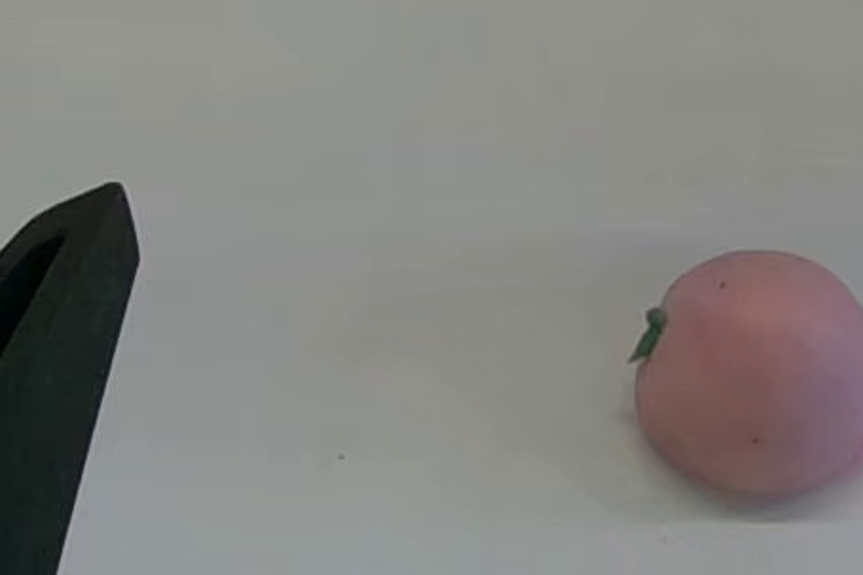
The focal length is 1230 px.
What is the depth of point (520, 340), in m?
0.331
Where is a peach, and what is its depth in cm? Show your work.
Position in the image: (765, 372)
Edge pixels: (721, 257), (790, 499)
Apparent size = sqrt((790 - 721)**2 + (499 - 257)**2) = 252 px
Actual size ~ 5.8 cm
Distance = focal length * actual size / apparent size = 1230 * 5.8 / 252 = 28.3 cm
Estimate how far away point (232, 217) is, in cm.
37.1
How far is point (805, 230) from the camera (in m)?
0.361
